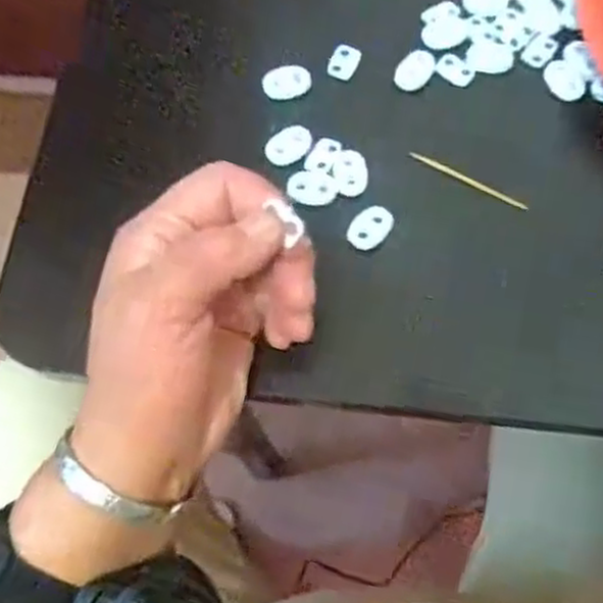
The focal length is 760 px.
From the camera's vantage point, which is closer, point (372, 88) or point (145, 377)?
point (145, 377)

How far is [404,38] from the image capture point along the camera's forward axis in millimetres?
381

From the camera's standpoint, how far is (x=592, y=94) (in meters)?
0.36

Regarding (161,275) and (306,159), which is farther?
(306,159)

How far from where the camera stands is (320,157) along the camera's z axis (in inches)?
14.13

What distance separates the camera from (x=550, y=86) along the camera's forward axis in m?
0.36

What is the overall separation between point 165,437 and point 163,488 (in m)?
0.02

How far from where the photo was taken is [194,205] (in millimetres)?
278

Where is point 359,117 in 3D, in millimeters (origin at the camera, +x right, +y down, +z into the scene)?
(29, -90, 373)

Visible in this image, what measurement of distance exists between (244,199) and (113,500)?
0.12m

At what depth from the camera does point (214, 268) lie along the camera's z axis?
0.26 m

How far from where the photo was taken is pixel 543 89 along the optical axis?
1.197 feet

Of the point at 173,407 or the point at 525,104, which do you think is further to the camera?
the point at 525,104

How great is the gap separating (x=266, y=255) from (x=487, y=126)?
6.28 inches

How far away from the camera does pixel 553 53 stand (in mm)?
372

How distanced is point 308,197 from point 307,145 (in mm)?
29

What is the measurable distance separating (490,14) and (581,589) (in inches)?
15.81

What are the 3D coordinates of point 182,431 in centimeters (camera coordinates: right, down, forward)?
(-4.3, 4.7, 27.6)

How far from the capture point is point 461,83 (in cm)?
37.2

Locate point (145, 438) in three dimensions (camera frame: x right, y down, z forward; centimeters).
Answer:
(-5.4, 4.8, 26.9)

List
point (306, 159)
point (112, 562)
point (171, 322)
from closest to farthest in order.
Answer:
point (171, 322) → point (112, 562) → point (306, 159)

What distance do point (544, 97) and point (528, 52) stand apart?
27mm

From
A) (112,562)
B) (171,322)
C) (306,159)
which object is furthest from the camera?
(306,159)
